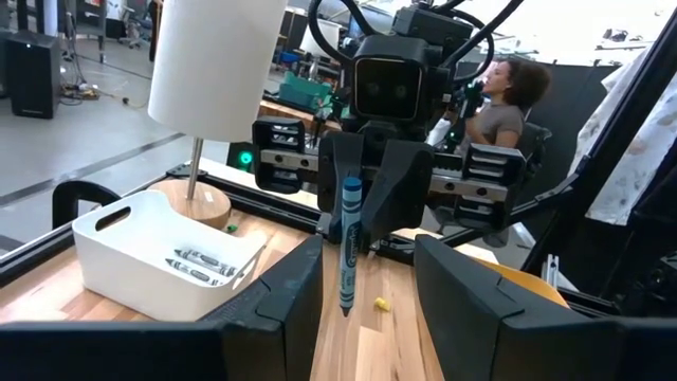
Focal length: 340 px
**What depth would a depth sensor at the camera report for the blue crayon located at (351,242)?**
0.169 m.

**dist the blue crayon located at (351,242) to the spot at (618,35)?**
4.880 m.

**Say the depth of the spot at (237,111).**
0.497 m.

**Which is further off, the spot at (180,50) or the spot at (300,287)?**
The spot at (180,50).

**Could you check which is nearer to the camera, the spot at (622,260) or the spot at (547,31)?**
The spot at (622,260).

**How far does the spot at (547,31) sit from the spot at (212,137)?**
4.988 m.

